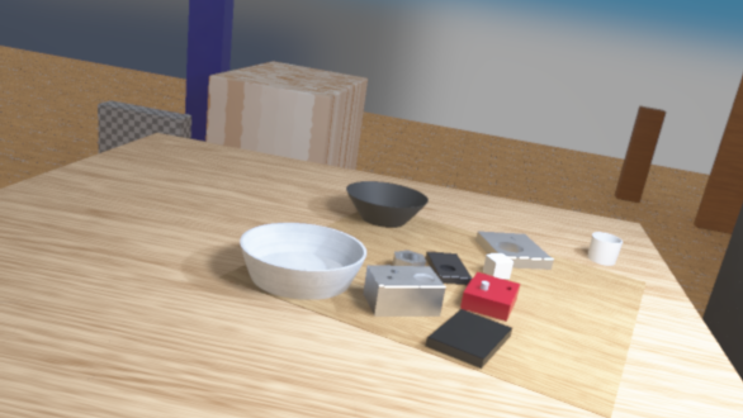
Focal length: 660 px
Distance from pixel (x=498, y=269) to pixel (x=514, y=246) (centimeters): 11.7
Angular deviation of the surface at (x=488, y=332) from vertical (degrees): 90
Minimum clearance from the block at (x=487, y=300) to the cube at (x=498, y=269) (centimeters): 4.0
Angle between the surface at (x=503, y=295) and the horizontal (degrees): 1
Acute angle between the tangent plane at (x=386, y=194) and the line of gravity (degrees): 35
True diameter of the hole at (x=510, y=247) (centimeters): 4.0
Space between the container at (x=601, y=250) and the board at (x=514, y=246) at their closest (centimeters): 8.9
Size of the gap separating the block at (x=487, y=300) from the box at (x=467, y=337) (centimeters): 2.4
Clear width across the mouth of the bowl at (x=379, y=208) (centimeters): 12.7
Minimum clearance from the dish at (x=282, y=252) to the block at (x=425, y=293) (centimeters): 0.7
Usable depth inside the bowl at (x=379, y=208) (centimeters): 4.0
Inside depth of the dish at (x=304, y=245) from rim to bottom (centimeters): 3.4
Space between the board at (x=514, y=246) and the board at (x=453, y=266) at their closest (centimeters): 6.0
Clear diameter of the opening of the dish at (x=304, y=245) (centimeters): 14.0
